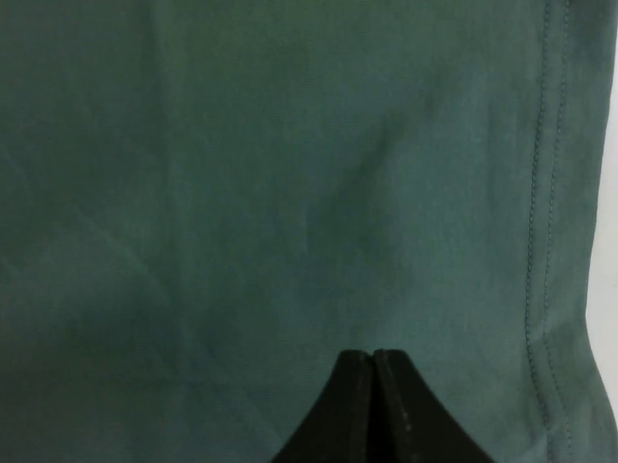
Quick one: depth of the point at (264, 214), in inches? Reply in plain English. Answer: The distance from the camera to the point at (264, 214) is 8.4 inches.
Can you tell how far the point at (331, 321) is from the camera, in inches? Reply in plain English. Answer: The point at (331, 321) appears at a camera distance of 8.7 inches.
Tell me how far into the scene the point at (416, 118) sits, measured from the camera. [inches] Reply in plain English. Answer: The camera sees the point at (416, 118) at a depth of 7.9 inches.
